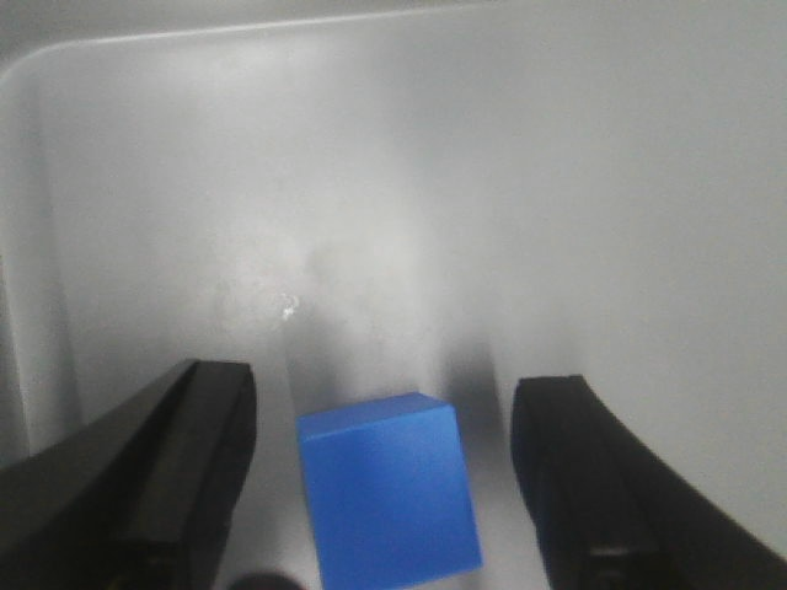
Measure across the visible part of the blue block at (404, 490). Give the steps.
Real size ≈ 3.5 cm
Edges: (310, 507), (466, 479)
Size in the image = sqrt((466 - 310)^2 + (507 - 479)^2) = 158 px
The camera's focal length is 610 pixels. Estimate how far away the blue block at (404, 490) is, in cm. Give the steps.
Distance from the camera = focal length * real size / size in the image = 610 * 3.5 / 158 = 13.5 cm
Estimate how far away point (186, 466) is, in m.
0.085
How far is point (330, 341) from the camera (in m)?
0.159
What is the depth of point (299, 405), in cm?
15.6
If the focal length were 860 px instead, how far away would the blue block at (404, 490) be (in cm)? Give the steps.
Distance from the camera = focal length * real size / size in the image = 860 * 3.5 / 158 = 19.1 cm
